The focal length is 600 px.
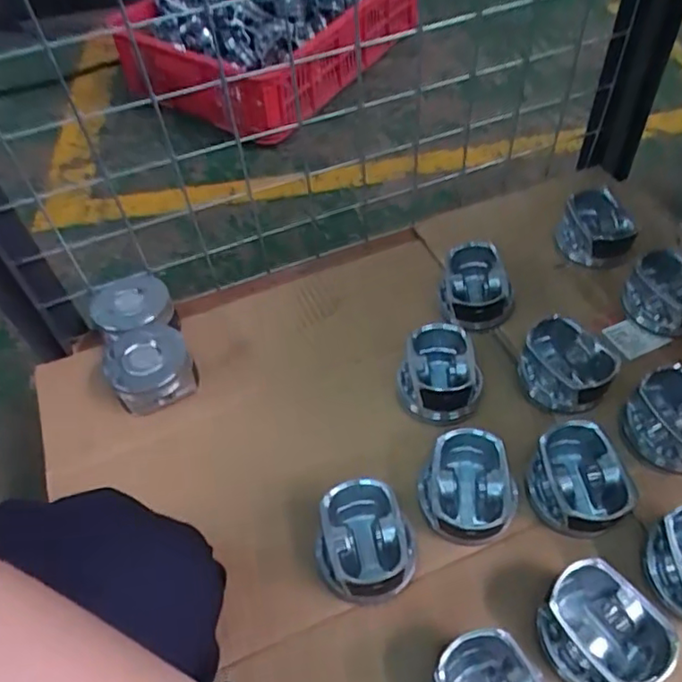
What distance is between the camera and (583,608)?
41.4 centimetres

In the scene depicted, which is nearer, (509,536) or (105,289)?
(509,536)

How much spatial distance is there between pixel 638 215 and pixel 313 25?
2.635 feet

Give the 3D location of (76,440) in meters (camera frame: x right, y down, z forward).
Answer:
(-0.238, 0.090, 0.539)

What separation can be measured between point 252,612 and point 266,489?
0.102 metres

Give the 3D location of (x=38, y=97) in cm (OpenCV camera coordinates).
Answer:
(-66.1, -53.2, 130.5)

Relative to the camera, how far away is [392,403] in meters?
0.543

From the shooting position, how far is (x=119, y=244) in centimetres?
100.5

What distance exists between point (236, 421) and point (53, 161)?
89.3cm

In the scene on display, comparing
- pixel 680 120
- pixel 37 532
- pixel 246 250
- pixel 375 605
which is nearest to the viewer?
pixel 37 532

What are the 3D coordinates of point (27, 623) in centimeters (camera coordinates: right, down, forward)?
(-13.0, 11.7, 24.8)

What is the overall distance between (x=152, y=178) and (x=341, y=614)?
878 millimetres

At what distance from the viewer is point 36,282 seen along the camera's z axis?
570mm

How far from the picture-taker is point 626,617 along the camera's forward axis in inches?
15.24

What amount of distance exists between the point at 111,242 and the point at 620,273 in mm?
794

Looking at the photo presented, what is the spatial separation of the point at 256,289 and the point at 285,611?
33.8 cm

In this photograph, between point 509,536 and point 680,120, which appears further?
point 680,120

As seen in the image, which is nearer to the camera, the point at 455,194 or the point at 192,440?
the point at 192,440

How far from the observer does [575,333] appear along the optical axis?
0.515m

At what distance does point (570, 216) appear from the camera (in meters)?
0.619

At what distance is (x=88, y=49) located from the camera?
4.103 feet

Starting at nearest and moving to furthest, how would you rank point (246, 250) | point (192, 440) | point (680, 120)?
point (192, 440) → point (246, 250) → point (680, 120)

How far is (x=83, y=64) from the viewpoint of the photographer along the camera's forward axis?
4.378ft
